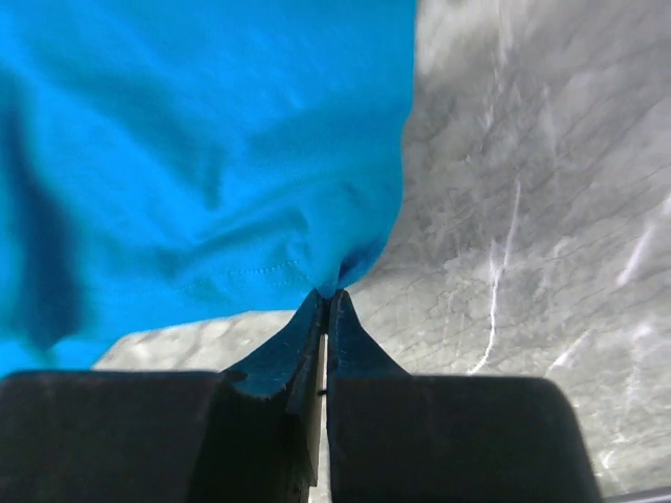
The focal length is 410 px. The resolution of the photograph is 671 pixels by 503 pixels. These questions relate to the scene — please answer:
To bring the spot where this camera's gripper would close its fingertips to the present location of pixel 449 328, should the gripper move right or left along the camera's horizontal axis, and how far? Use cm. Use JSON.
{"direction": "right", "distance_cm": 4.7}

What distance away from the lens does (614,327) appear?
0.157 meters

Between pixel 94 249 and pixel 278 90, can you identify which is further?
pixel 94 249

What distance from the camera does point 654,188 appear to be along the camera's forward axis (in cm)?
12.8

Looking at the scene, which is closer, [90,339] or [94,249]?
[94,249]

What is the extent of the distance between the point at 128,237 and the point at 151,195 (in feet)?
0.074

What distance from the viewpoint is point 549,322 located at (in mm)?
159

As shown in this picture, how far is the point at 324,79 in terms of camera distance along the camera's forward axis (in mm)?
119

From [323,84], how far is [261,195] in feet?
0.136

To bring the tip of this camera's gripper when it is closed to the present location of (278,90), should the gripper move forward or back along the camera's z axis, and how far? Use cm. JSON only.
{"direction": "back", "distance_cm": 2.7}

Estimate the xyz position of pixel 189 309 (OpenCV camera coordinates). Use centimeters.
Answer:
(-6.3, 2.5, 16.8)

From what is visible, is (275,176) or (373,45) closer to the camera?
(373,45)

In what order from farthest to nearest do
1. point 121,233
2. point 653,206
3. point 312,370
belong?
point 121,233 > point 653,206 > point 312,370

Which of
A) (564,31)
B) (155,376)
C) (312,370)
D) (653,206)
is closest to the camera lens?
(155,376)

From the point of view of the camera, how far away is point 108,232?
0.152m

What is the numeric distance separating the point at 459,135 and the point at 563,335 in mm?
94

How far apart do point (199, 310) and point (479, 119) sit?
126mm

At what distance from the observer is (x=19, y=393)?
0.108ft

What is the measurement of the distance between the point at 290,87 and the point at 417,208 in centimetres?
5.6

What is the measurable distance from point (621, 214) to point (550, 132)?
3.9 centimetres

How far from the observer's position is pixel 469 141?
0.413ft

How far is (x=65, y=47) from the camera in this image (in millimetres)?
119

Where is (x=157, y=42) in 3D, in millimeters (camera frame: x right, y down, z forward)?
(-53, -59, 117)

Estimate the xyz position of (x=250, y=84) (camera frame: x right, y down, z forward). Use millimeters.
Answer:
(-28, -49, 122)

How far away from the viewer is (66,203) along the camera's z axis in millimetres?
146

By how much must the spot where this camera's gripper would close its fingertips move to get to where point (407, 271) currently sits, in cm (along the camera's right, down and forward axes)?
(2.9, -1.0, 0.4)

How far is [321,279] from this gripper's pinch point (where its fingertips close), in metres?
0.009
